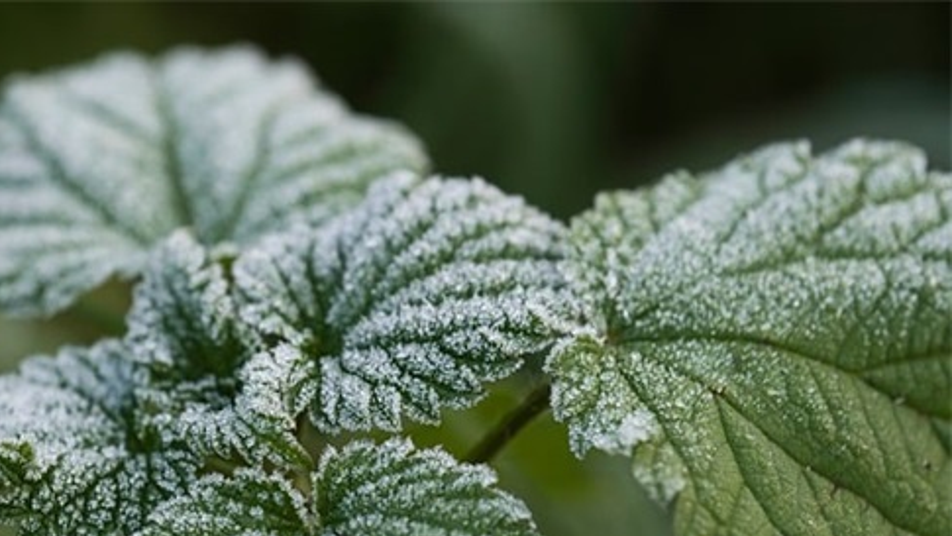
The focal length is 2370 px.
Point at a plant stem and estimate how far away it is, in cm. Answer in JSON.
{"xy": [511, 425], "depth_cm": 21.9}
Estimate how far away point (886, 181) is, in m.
0.23
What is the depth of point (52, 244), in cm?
26.0
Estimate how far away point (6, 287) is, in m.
0.26
